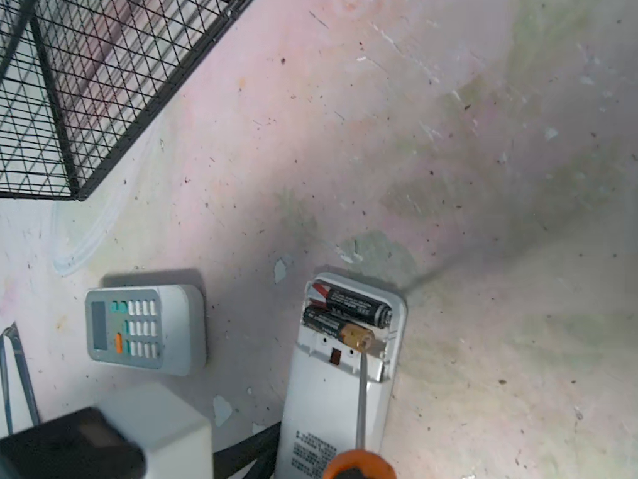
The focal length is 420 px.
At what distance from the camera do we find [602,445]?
141 millimetres

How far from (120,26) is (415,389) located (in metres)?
0.320

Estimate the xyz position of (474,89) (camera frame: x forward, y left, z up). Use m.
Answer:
(0.177, -0.065, 0.057)

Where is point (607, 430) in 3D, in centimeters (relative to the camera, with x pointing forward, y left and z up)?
(14.0, -10.5, -6.5)

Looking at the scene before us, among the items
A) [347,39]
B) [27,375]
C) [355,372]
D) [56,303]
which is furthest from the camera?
[27,375]

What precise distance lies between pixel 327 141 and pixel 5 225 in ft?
1.464

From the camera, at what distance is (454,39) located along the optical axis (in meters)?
0.183

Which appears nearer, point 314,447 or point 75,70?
point 314,447

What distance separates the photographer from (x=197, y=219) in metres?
0.289

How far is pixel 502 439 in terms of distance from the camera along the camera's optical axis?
6.41 inches

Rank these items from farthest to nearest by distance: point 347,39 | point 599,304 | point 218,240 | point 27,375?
point 27,375, point 218,240, point 347,39, point 599,304

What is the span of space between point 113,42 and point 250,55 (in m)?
0.148

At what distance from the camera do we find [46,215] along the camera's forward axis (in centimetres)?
43.4

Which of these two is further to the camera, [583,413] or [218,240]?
[218,240]

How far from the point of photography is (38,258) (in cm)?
44.8

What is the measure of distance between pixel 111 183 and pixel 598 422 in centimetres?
35.6

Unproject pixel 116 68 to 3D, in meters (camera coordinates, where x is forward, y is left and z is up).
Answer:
(0.344, 0.148, 0.116)

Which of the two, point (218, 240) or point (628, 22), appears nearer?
point (628, 22)

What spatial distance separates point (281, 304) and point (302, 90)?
4.27 inches

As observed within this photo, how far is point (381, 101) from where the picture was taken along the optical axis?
204 millimetres

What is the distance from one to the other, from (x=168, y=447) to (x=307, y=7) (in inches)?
8.12

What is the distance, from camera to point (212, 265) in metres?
0.279

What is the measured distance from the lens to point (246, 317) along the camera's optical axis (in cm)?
25.9
